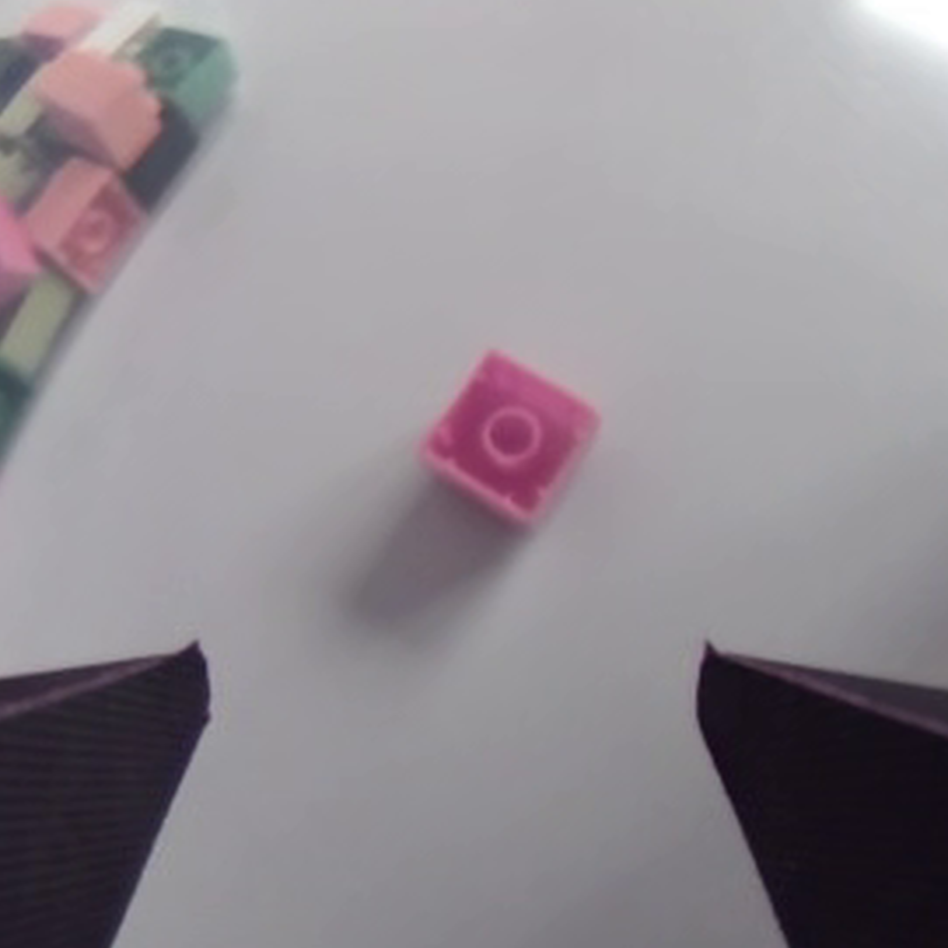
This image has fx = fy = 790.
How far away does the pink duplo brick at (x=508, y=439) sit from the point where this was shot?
It's 18.4 cm away.
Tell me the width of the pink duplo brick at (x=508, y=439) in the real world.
I'd estimate 3.2 cm.
